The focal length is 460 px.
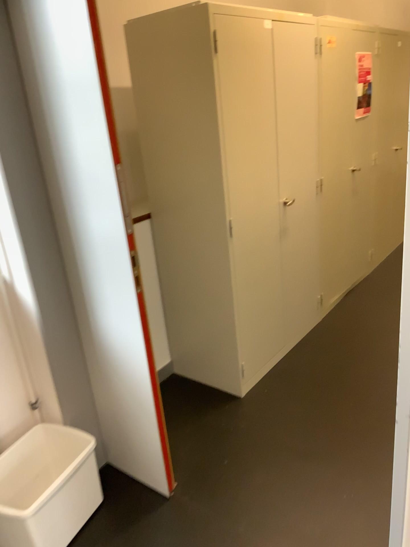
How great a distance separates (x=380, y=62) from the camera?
3.61m

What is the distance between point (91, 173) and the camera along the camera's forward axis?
1480 mm

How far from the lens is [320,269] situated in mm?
3160

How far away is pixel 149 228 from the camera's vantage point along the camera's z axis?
8.04 feet

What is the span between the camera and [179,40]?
1.93 m

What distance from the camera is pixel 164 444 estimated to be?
199 centimetres

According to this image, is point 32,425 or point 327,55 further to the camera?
point 327,55

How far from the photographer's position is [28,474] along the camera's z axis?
1913 mm

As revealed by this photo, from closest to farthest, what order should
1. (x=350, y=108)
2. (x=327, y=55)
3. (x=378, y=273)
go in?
(x=327, y=55) < (x=350, y=108) < (x=378, y=273)

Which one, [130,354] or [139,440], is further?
[139,440]

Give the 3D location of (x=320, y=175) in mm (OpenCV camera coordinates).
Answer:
(750, -595, 2953)

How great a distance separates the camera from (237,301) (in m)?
2.30

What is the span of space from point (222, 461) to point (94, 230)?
121 centimetres

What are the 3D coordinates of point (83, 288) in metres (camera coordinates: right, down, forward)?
(-0.46, 0.08, 1.74)

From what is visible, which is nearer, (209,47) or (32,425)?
(209,47)

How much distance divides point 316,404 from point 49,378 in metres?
1.34

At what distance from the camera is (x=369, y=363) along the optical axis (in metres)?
2.67

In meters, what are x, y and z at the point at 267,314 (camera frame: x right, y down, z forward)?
(0.36, 0.26, 2.59)

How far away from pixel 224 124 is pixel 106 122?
826 millimetres

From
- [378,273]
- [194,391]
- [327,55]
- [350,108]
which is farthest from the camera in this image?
[378,273]

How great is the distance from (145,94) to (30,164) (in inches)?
30.7

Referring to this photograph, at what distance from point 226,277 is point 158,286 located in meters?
0.46

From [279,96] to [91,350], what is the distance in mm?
1588
